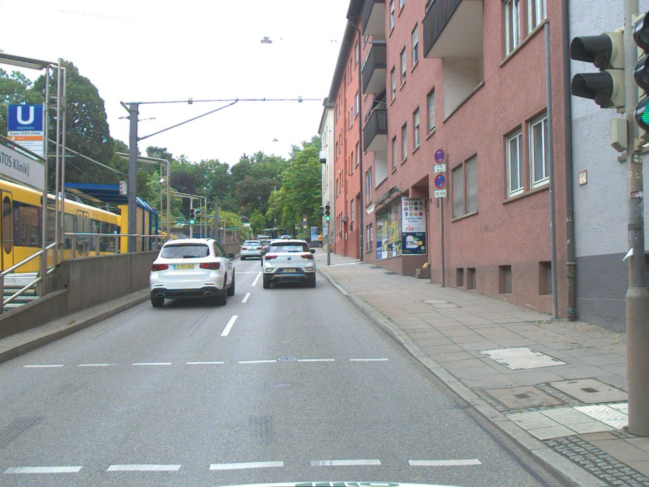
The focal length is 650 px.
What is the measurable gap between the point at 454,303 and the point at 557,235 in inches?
142

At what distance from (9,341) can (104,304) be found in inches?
222

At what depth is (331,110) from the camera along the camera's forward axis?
60725mm

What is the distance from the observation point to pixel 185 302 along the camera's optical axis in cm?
1543

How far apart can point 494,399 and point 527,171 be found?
712 cm

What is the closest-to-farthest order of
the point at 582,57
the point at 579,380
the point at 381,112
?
the point at 582,57 → the point at 579,380 → the point at 381,112

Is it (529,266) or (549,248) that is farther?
(529,266)

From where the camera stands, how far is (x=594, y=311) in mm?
9891

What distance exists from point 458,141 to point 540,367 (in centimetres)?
1062

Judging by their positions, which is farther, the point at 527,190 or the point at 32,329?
the point at 527,190

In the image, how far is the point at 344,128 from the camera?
47.2 meters

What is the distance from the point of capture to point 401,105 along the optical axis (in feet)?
83.5

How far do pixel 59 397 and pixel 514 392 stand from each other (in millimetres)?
4696

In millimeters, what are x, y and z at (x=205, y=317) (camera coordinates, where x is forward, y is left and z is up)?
(14181, 2583, -1533)

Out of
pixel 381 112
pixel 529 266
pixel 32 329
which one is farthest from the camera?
pixel 381 112

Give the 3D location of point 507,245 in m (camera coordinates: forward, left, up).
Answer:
(13.68, -3.80, -0.04)

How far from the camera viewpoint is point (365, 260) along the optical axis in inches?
1422

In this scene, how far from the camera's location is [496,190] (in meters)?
14.3

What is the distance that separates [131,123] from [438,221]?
9.70 m

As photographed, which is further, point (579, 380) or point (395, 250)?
point (395, 250)

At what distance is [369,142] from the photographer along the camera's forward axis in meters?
30.4

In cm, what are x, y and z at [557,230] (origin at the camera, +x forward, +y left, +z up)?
(1088, -384, 20)

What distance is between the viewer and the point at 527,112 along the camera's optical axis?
1247 cm
